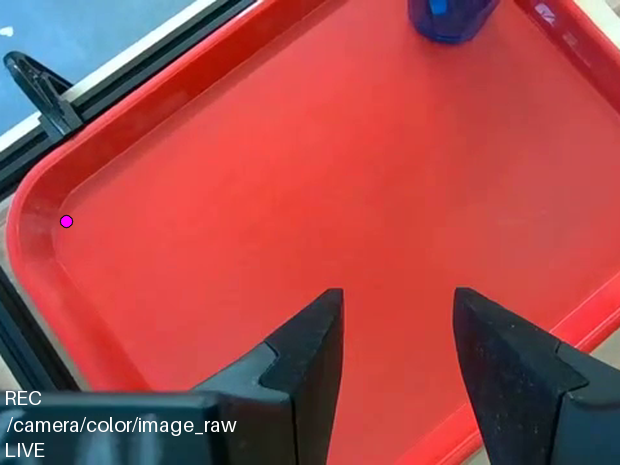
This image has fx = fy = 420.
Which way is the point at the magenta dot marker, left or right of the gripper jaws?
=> Left
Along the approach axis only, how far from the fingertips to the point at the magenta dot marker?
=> 21.1cm
